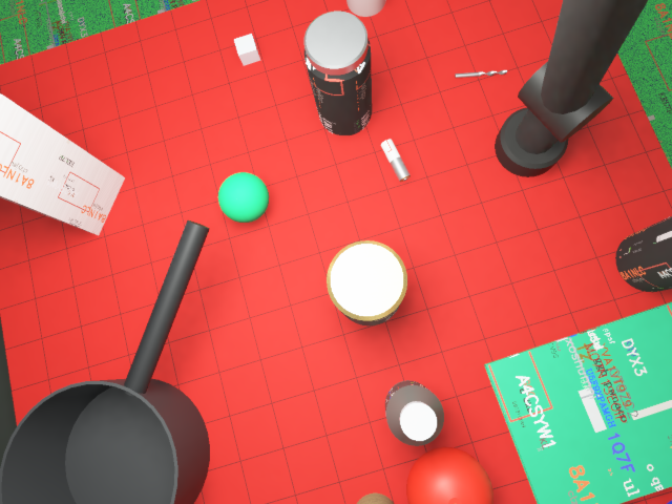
Between the bottle @ (x=414, y=413) and the block @ (x=247, y=49), the one lying at greater depth is the block.
The image puts the ball @ (x=244, y=197) at a depth of 53.2 centimetres.
Of pixel (x=383, y=69) and pixel (x=594, y=456), the one sitting further away is pixel (x=383, y=69).
